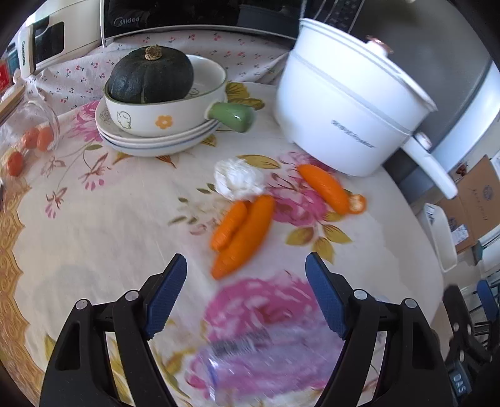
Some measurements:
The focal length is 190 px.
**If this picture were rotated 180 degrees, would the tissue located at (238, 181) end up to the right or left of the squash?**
Left

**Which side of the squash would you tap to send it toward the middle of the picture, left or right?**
Left

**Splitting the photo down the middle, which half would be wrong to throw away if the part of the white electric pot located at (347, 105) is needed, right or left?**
Right

